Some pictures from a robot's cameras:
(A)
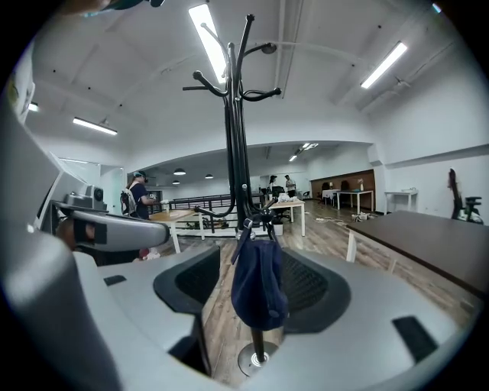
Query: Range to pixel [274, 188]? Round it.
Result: 3.6 metres.
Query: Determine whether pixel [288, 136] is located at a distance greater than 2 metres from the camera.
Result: Yes.
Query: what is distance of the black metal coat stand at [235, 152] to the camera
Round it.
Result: 0.3 metres.
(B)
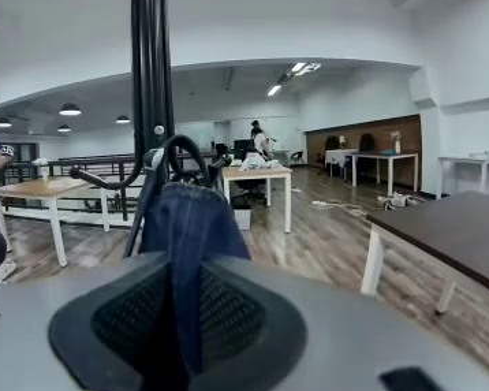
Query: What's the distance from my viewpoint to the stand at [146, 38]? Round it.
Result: 0.2 metres.
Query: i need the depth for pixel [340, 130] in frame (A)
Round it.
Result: 2.2 metres.
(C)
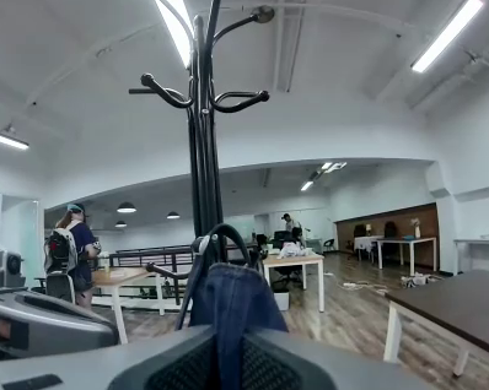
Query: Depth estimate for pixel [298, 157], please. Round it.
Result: 2.8 metres.
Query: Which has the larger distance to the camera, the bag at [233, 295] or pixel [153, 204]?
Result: Pixel [153, 204].
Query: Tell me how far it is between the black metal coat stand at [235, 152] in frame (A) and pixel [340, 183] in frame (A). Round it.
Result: 5.6 metres.
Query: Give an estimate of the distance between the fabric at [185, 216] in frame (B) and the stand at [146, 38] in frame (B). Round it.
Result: 0.2 metres.
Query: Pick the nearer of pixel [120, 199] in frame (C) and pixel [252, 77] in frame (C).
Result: Pixel [252, 77] in frame (C).
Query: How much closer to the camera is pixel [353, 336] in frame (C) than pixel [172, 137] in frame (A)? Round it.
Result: 1.2 metres.
